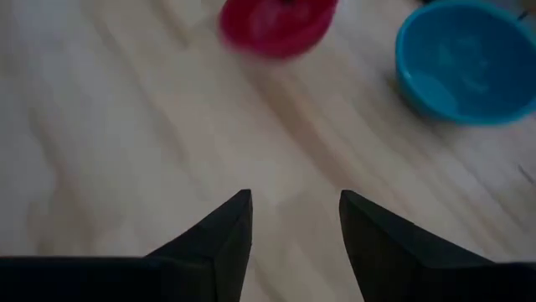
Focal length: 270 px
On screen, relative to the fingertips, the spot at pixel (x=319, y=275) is lower.
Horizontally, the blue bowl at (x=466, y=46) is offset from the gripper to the right.
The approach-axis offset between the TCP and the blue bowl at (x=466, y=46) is 254 millimetres.
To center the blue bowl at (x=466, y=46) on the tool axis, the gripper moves 228 millimetres to the right and 61 millimetres up.
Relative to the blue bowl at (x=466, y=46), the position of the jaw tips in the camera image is lower.
